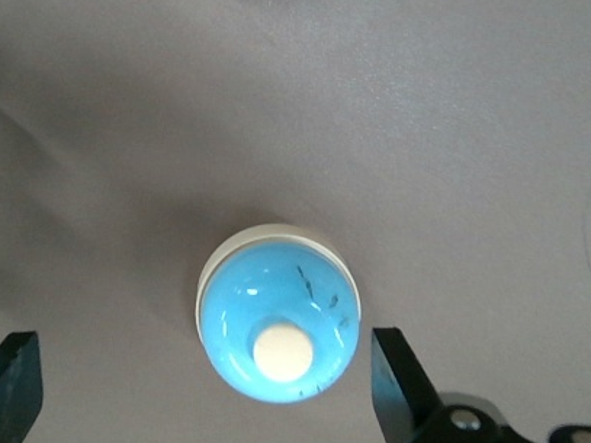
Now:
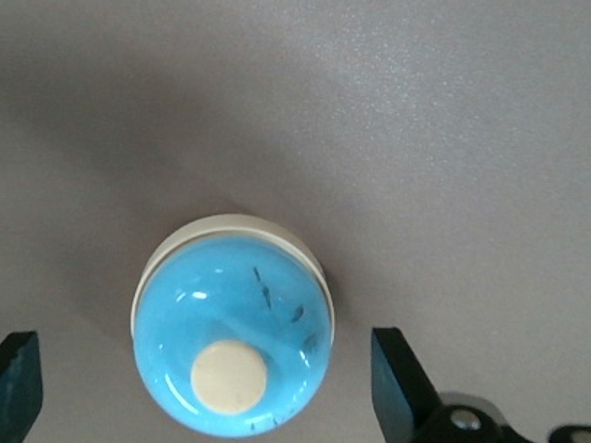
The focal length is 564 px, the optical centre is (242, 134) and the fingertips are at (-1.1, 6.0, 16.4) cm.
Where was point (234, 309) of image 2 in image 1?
[283, 299]
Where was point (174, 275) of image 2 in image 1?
[232, 275]
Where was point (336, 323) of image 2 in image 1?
[361, 308]
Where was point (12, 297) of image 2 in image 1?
[92, 296]
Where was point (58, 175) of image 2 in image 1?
[128, 196]
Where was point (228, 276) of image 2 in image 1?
[275, 274]
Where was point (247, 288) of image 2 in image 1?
[292, 283]
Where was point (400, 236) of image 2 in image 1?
[409, 235]
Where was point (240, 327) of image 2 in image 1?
[289, 313]
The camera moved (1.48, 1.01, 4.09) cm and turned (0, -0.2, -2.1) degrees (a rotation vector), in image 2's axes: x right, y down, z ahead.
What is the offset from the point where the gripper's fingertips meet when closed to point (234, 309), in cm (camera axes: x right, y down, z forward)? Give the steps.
Match in image 1: (283, 299)
Lens distortion: small
With the camera's turn undone = (283, 299) rotated by (0, 0.2, 2.1) degrees = (279, 300)
Parallax in x = 279 - 234 = 45 px
Pixels from centre = 279 - 242 = 37 px
Depth = (focal length * move right - pixels from centre * move ahead) / parallax = (564 * 1.48 - 37 * 4.09) / 45 = (834.72 - 151.33) / 45 = 683.39 / 45 = 15.2 cm
Right of the camera = (x - centre x) * depth / focal length = (234 - 242) * 15.2 / 564 = -0.2 cm
Down from the camera = (y - centre y) * depth / focal length = (309 - 134) * 15.2 / 564 = 4.7 cm
Offset = (right, down, depth) - fingertips = (-0.2, 4.7, 15.2) - (-1.1, 6.0, 16.4) = (0.9, -1.3, -1.2) cm
Would the fingertips close on that exact spot? maybe
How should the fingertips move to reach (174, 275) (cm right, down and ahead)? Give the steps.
Match in image 1: (232, 275)
Lens distortion: small
With the camera's turn undone = (232, 275) rotated by (0, 0.2, 2.1) degrees = (229, 275)
Parallax in x = 229 - 174 = 55 px
Pixels from centre = 229 - 242 = -13 px
Depth = (focal length * move right - pixels from centre * move ahead) / parallax = (564 * 1.48 - (-13) * 4.09) / 55 = (834.72 - (-53.17)) / 55 = 887.89 / 55 = 16.1 cm
Right of the camera = (x - centre x) * depth / focal length = (174 - 242) * 16.1 / 564 = -1.9 cm
Down from the camera = (y - centre y) * depth / focal length = (275 - 134) * 16.1 / 564 = 4.0 cm
Offset = (right, down, depth) - fingertips = (-1.9, 4.0, 16.1) - (-1.1, 6.0, 16.4) = (-0.8, -2.0, -0.3) cm
Would the fingertips close on that exact spot? no
